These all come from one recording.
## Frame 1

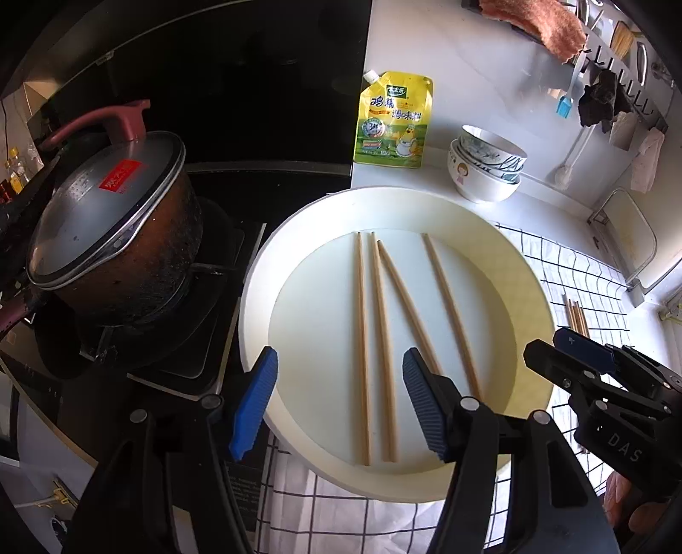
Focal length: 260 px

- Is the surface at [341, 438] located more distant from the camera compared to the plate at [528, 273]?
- No.
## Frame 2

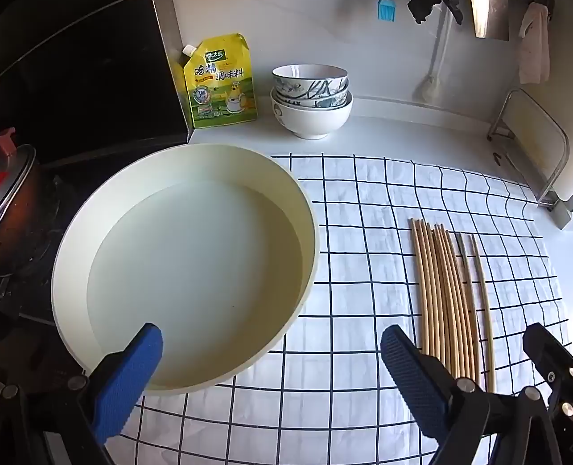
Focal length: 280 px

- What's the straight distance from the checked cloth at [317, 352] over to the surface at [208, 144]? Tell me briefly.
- Looks like 260 millimetres.
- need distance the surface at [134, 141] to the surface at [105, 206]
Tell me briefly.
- Best guess: 214 millimetres.
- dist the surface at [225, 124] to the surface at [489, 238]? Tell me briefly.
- I get 469 millimetres.
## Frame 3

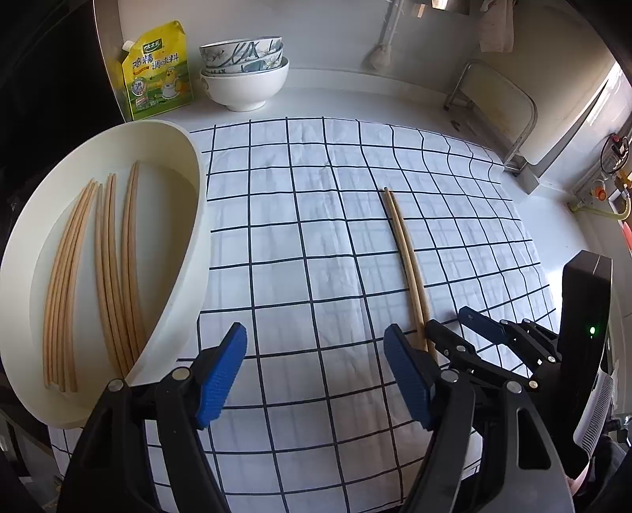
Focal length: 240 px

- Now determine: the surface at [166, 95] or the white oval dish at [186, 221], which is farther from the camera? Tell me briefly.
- The surface at [166, 95] is the farther one.
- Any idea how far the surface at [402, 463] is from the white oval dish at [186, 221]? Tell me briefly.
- roughly 260 millimetres
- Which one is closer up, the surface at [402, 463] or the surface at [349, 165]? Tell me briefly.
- The surface at [402, 463] is the nearer one.
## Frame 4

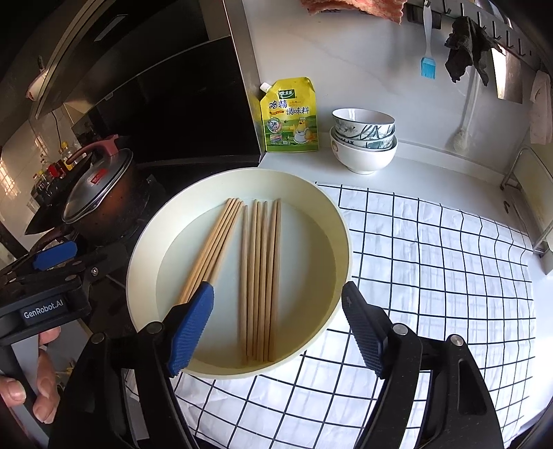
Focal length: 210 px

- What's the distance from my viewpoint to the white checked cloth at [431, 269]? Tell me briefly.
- That's 241 millimetres.
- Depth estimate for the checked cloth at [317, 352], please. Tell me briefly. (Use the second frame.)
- Close to 235 millimetres.
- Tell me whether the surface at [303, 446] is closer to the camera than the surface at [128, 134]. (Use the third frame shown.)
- Yes.
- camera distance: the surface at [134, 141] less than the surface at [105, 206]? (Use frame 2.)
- No.
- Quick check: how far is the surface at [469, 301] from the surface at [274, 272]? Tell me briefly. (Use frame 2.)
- It comes to 229 millimetres.
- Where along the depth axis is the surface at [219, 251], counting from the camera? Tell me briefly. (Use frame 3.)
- It's 193 millimetres away.
